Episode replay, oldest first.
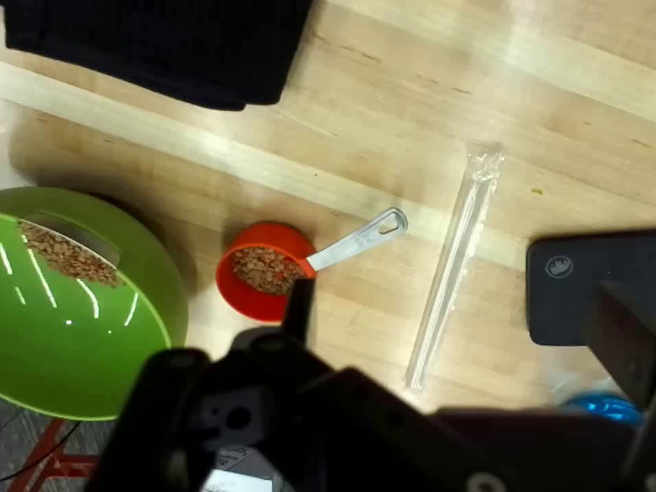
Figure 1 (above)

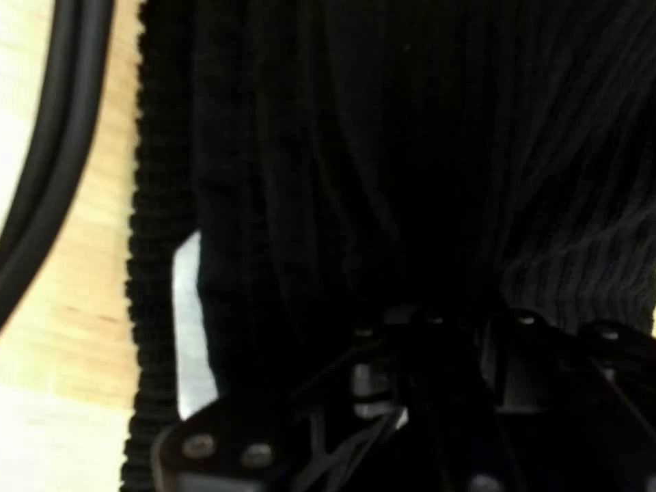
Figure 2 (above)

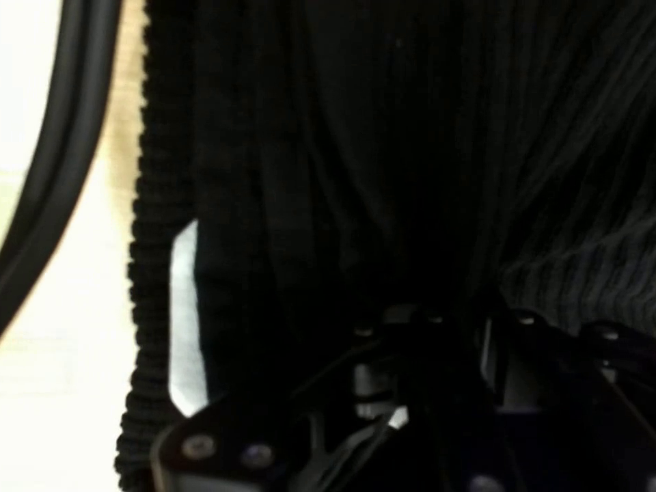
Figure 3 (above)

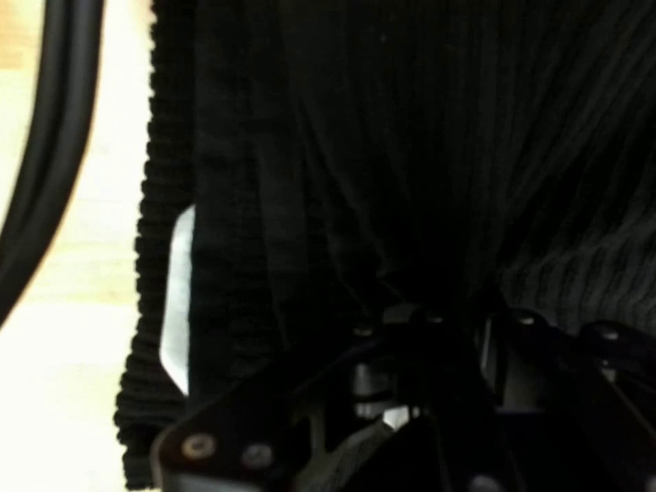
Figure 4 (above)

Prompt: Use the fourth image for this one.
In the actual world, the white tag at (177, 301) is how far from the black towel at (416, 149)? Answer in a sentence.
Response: Taking depth into account, the white tag at (177, 301) and the black towel at (416, 149) are 8.9 centimeters apart.

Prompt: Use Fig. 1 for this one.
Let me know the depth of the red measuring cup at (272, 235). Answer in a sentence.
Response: The red measuring cup at (272, 235) appears at a camera distance of 36.9 centimeters.

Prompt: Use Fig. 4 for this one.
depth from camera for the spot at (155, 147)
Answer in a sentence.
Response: The z-distance from the camera to the spot at (155, 147) is 15.7 centimeters.

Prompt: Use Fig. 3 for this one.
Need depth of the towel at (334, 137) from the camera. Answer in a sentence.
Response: The distance from the camera to the towel at (334, 137) comes out to 14.6 centimeters.

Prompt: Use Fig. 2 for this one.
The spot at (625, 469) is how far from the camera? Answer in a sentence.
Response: The distance between the lens and the spot at (625, 469) is 6.9 centimeters.

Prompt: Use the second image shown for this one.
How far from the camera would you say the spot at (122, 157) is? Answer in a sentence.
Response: The photo places the spot at (122, 157) at a depth of 14.3 centimeters.

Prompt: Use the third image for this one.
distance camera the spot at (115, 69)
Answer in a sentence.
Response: The camera sees the spot at (115, 69) at a depth of 14.2 centimeters.

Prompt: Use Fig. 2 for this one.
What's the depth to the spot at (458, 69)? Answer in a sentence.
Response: The spot at (458, 69) lies at roughly 14.5 centimeters from the camera.

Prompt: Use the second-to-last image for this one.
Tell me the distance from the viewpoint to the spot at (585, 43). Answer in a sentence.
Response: The distance from the camera to the spot at (585, 43) is 14.7 centimeters.

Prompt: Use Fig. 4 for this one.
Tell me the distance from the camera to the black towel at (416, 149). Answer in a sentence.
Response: The distance from the camera to the black towel at (416, 149) is 15.1 centimeters.

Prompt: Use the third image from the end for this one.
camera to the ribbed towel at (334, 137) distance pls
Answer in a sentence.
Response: Relative to the camera, the ribbed towel at (334, 137) sits at a depth of 14.6 centimeters.

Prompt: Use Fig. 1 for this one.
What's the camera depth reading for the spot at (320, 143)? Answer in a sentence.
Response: From the lens, the spot at (320, 143) is about 34.4 centimeters away.

